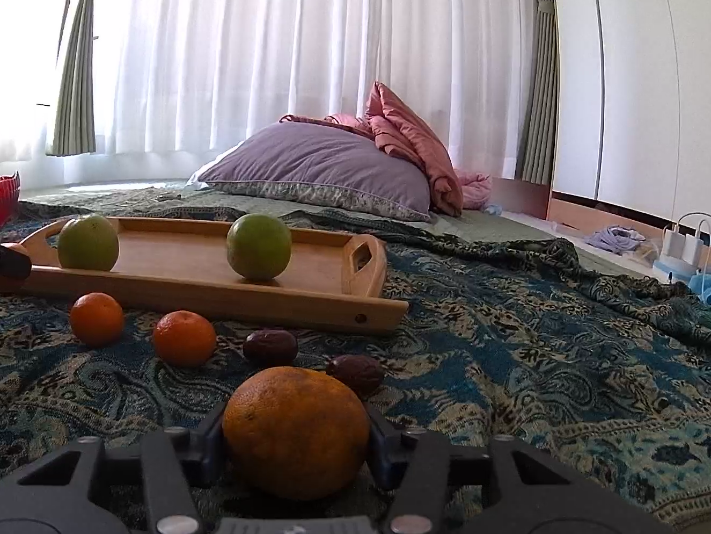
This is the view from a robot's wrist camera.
Query: To get to the large orange at (296, 432), which way along the depth axis does the tray at (205, 295) move, closer to the camera or farther from it?
Result: closer
Query: I need to know whether the large orange at (296, 432) is narrow enough for fingers that open to 90 millimeters. Is it? True or false?
Result: true
Query: The large orange at (296, 432) remains still. In the picture, must the tray at (205, 295) travel down or up to get to it?
Result: down
Query: Assuming the camera doesn't move, which way should the tray at (205, 295) be pushed sideways so it sits in the horizontal centre of the image?
Result: right
